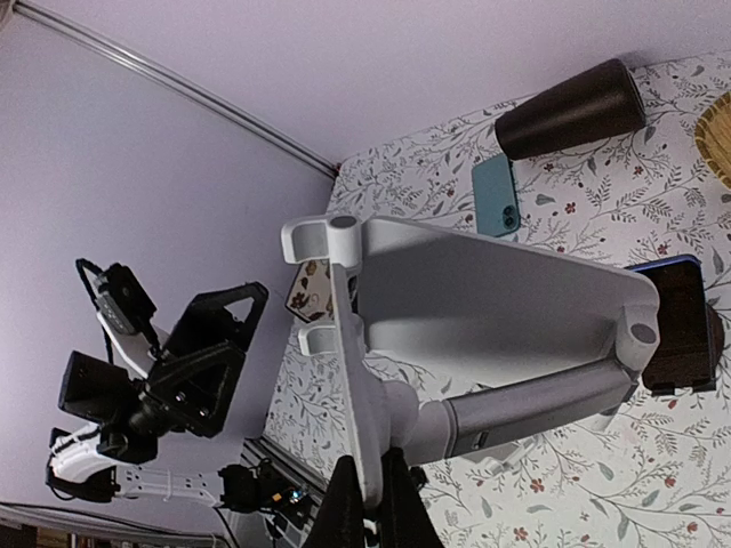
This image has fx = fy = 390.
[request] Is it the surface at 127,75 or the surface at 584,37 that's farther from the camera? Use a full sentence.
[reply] Of the surface at 127,75 and the surface at 584,37, the one farther from the camera is the surface at 127,75.
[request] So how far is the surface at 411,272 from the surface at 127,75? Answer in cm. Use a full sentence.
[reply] Measured point to point, the surface at 411,272 and the surface at 127,75 are 90.3 centimetres apart.
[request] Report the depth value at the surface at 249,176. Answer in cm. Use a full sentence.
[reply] The camera is separated from the surface at 249,176 by 89.8 centimetres.
